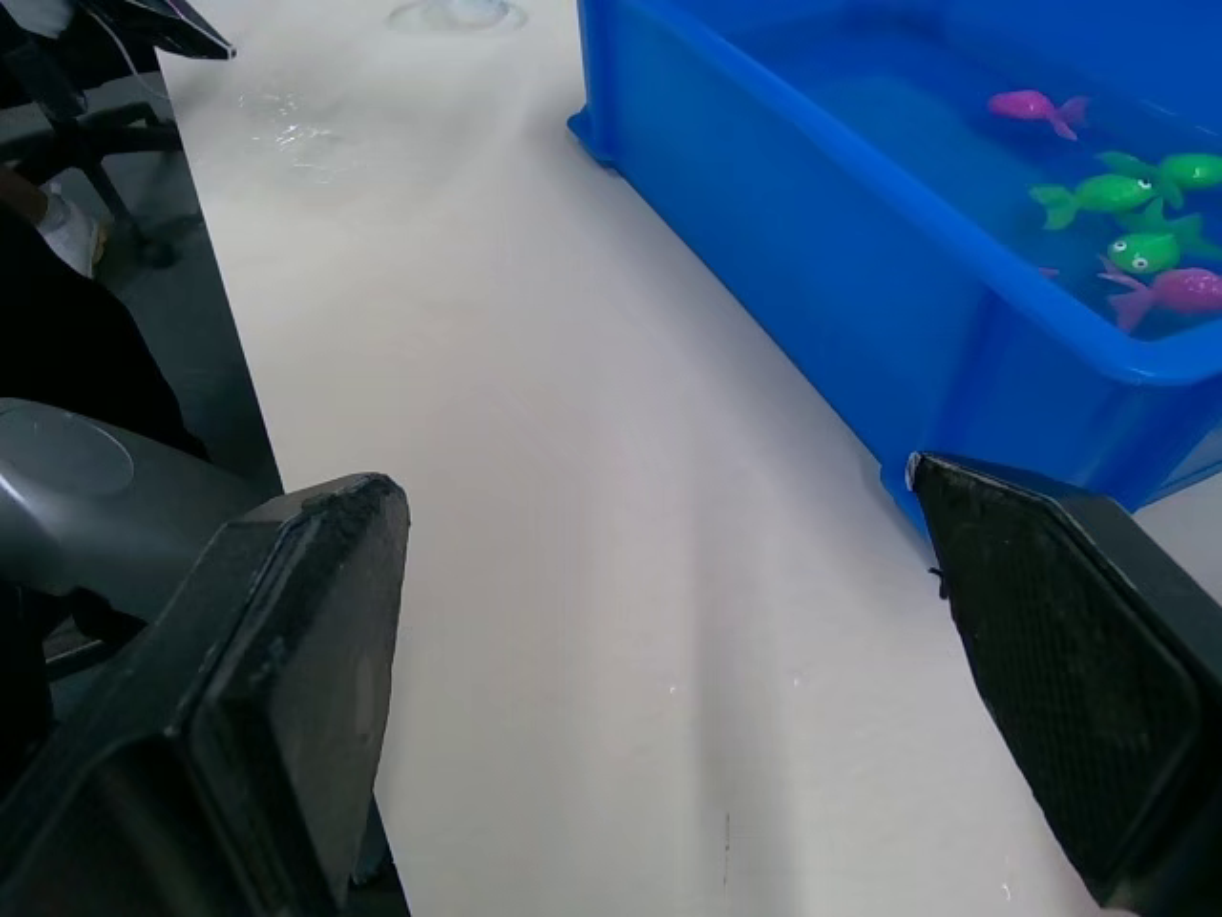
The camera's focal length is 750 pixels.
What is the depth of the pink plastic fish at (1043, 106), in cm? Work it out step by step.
Physical span ~ 3.6 cm
Endpoints: (1003, 93), (1083, 120)
Span in pixels = sqrt((1083 - 1003)**2 + (120 - 93)**2) = 84 px
Distance from the camera = focal length * physical span / span in pixels = 750 * 3.6 / 84 = 32.1 cm
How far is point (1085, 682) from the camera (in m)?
0.06
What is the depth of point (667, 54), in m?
0.25
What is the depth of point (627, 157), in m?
0.32
